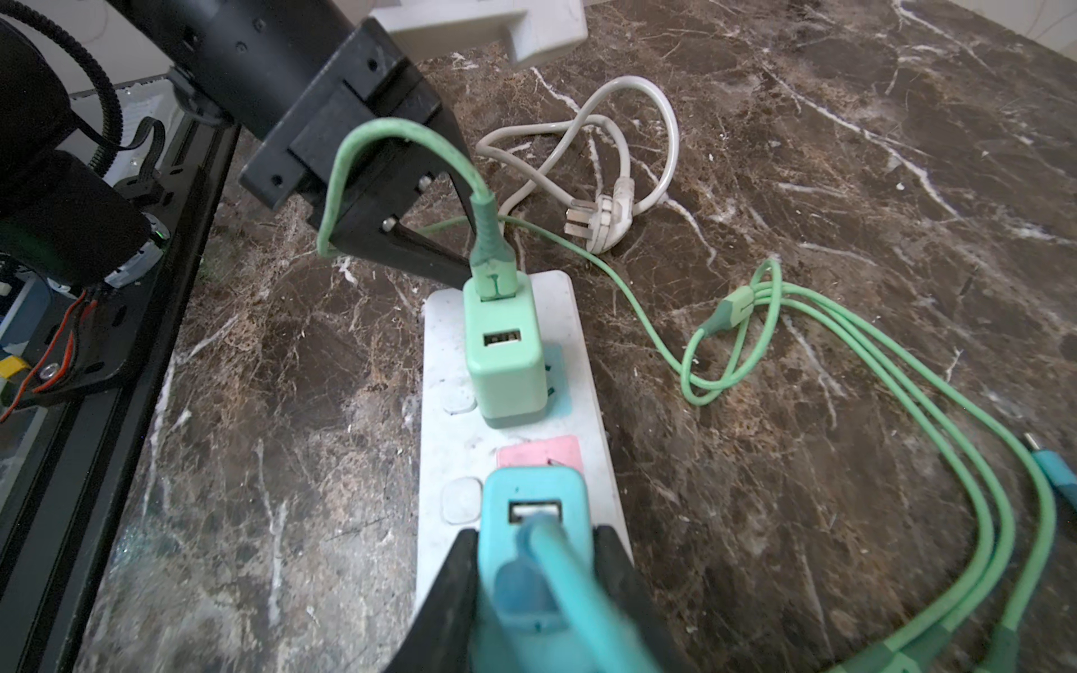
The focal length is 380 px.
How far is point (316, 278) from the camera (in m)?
0.26
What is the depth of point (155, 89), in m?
0.41
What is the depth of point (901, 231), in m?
0.23
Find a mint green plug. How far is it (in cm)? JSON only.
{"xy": [491, 260], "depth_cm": 12.4}
